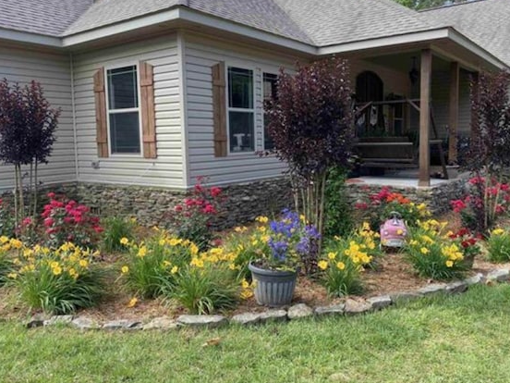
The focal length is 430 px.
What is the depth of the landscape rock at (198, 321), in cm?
330.1
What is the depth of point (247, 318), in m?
3.369
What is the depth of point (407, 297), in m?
3.795
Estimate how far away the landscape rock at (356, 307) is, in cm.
357.6
